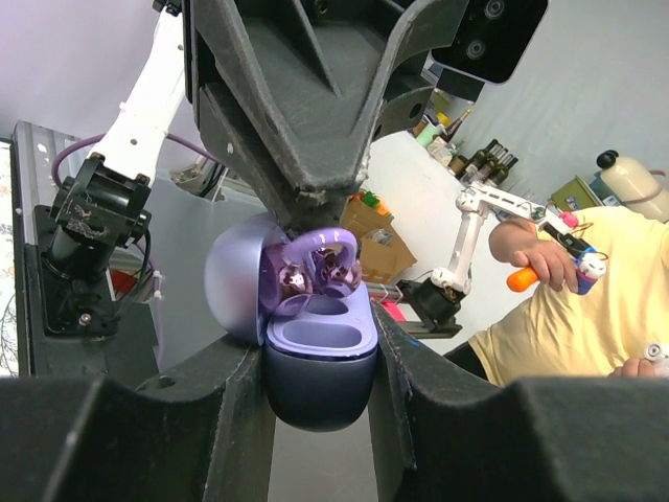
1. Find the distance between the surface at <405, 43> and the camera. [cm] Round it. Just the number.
13
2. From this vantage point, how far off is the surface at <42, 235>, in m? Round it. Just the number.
0.48
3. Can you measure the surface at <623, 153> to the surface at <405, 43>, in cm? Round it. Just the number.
242
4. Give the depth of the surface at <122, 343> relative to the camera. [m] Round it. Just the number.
0.45
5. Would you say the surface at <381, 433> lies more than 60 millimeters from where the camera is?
yes
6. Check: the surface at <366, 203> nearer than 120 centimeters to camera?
no
